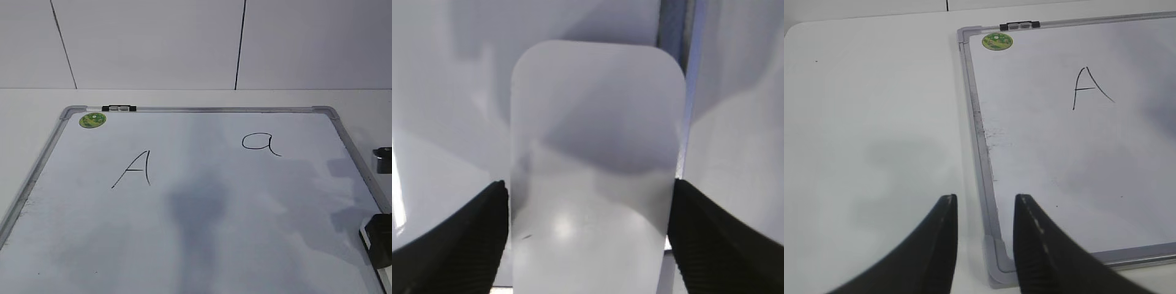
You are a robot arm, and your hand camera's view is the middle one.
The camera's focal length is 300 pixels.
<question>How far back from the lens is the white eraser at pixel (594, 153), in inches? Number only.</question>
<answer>4</answer>
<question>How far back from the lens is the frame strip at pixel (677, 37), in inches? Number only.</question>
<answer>5</answer>
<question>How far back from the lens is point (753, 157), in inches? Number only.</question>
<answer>6</answer>
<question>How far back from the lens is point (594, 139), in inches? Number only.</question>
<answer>4</answer>
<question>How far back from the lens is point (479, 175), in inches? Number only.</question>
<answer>6</answer>
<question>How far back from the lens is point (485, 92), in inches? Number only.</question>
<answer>5</answer>
